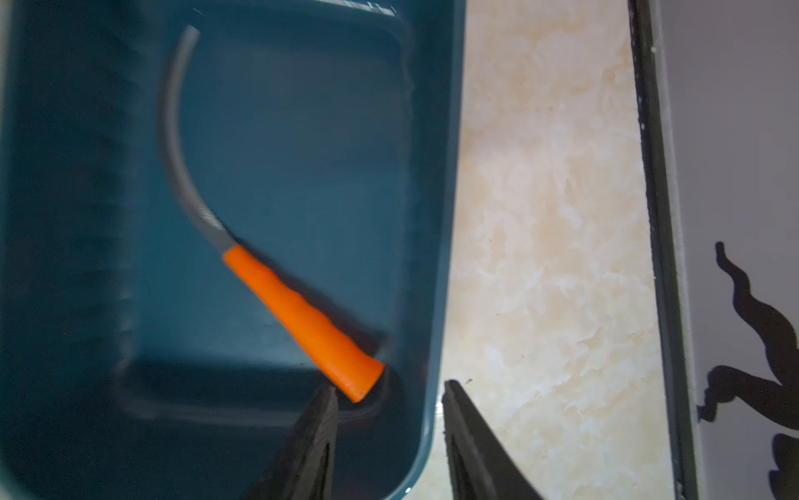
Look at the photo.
From the tips of the fingers, how far forward along the approach axis is the dark teal storage box seen at (303,129)? Tell me briefly.
The dark teal storage box seen at (303,129) is 17.0 cm ahead.
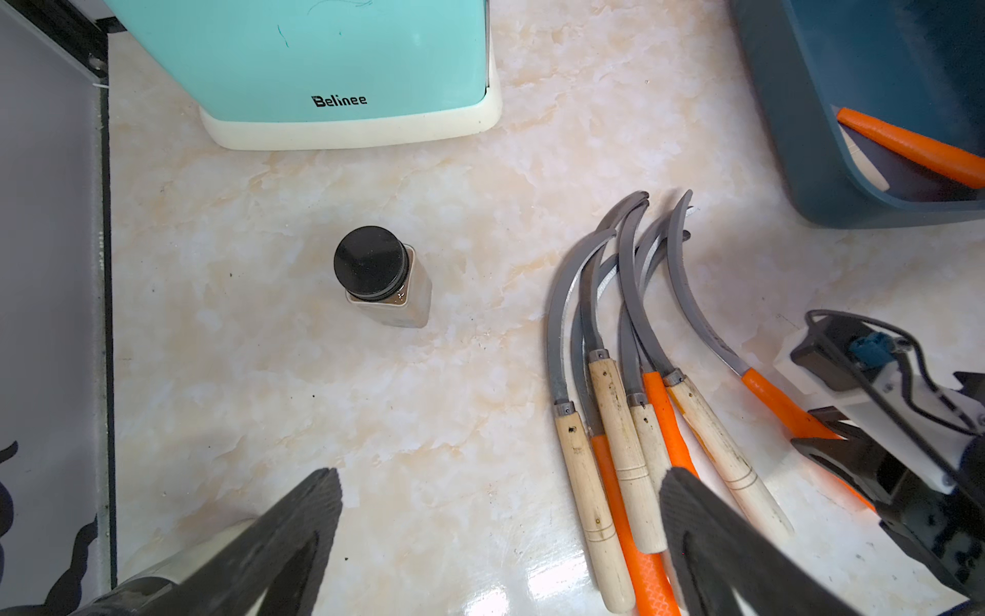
From the tips of the fingers, how far forward along the approach axis is the small black-capped bottle seen at (381,277)? Tell me briefly.
The small black-capped bottle seen at (381,277) is 12.5 cm ahead.
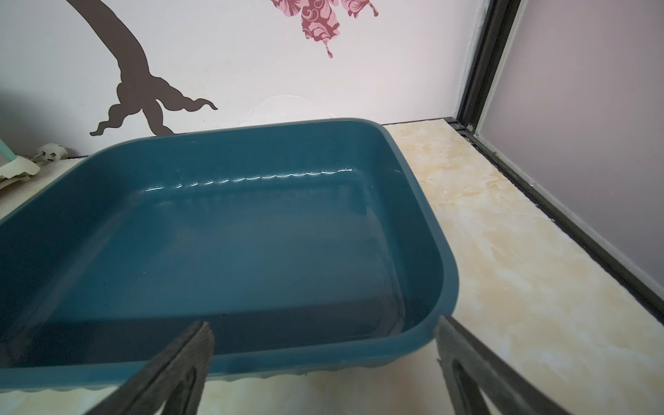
From the tips of the fingers, how far forward along the approach axis is the storage box seen at (251,251)? Tell me briefly.
The storage box seen at (251,251) is 13.1 cm ahead.
